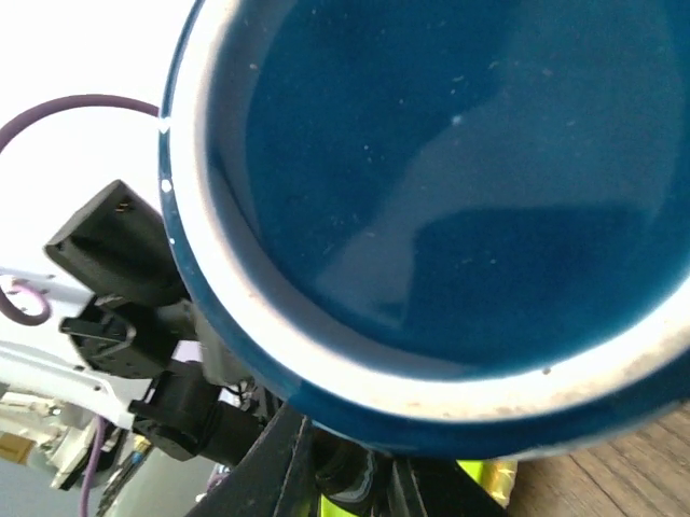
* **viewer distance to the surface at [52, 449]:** 1193 millimetres
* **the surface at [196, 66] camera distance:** 60 millimetres
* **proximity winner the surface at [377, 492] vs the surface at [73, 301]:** the surface at [377, 492]
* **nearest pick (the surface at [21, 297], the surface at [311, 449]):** the surface at [311, 449]
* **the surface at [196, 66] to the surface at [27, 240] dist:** 678 millimetres
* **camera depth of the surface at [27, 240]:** 589 millimetres
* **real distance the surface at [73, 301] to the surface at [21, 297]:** 44 millimetres
